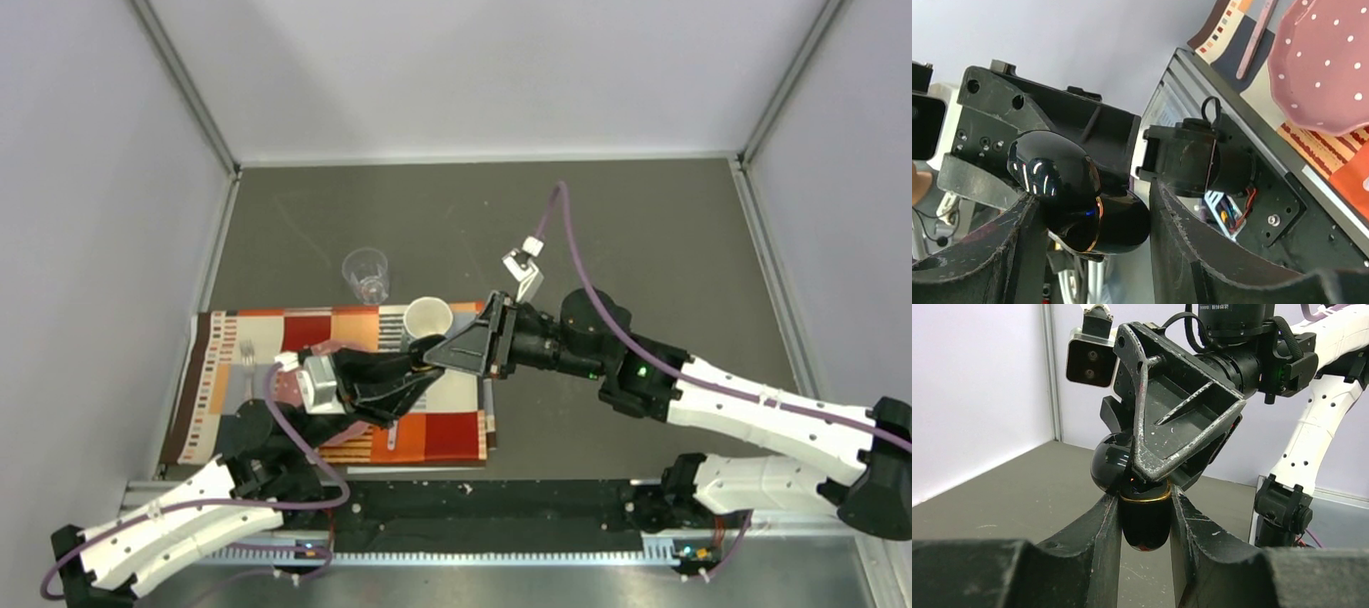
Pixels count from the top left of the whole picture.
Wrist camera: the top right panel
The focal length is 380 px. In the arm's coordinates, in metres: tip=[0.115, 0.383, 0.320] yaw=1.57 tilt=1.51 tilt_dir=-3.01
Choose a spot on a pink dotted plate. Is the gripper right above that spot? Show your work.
Pink dotted plate: pixel (1356, 45)
Spot straight below the gripper: (1101, 189)
Offset right in the image ≈ -0.015 m, ignoring height (the point only appears right of the landing spot because of the viewpoint)
Offset up in the image ≈ 0.217 m
Image right, in the arm's axes = (cos(yaw), sin(yaw)) = (cos(1.57), sin(1.57)) = (0.001, 1.000)
Image up, in the arm's axes = (-sin(yaw), cos(yaw)) = (-1.000, 0.001)
Move = offset right × image right + offset up × image up = -0.015 × (0.001, 1.000) + 0.217 × (-1.000, 0.001) = (-0.217, -0.015) m
New position = tip + move = (0.115, 0.383) + (-0.217, -0.015) = (-0.102, 0.368) m
Distance to move = √((-0.217)² + (-0.015)²) = 0.218 m
Lined up (within 0.02 m)? 0.218 ≥ 0.02, so no
